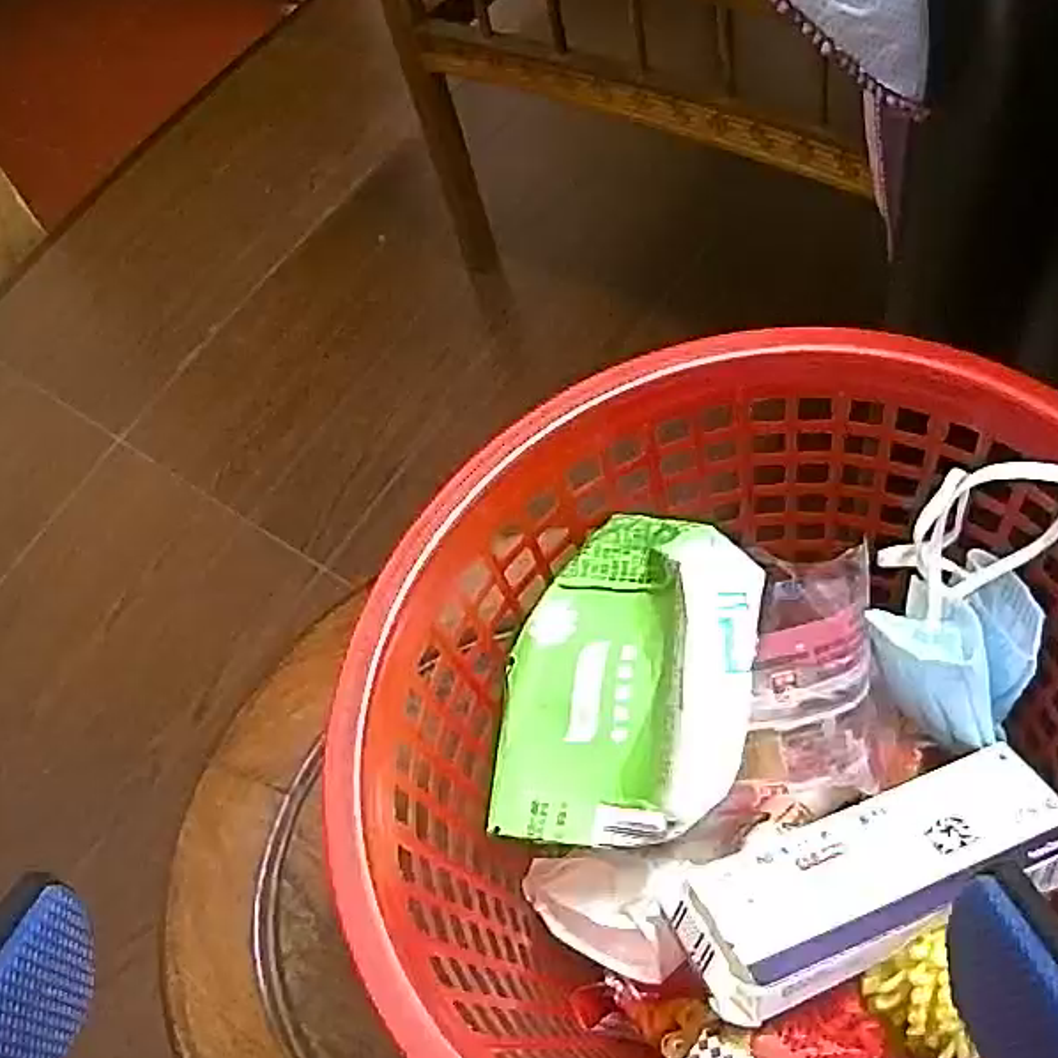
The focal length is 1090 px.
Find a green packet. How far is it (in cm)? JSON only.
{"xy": [632, 667], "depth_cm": 25.0}
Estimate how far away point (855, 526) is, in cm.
29.5
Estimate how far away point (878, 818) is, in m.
0.25
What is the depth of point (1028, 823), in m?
0.25
